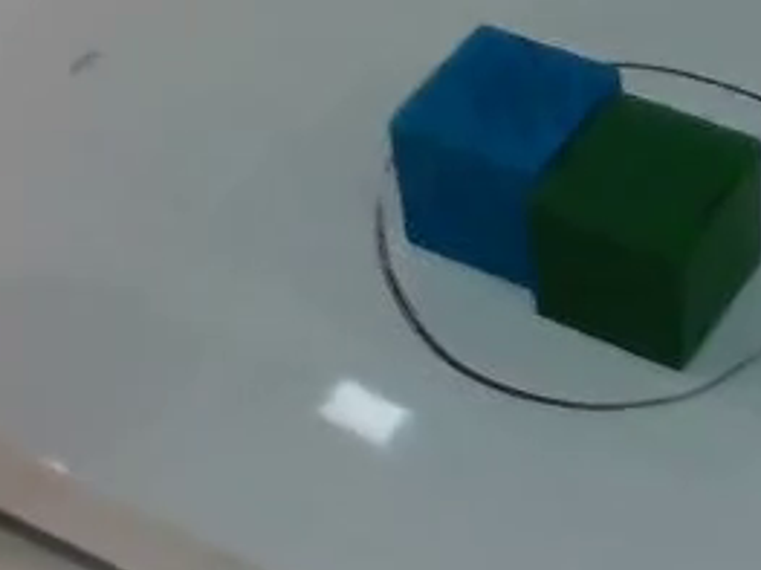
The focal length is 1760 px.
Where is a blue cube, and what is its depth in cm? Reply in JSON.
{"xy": [499, 111], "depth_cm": 49.8}
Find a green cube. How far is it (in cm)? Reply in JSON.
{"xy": [646, 215], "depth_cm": 47.0}
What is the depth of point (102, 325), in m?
0.52
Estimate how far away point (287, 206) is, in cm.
55.2
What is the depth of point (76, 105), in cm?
58.8
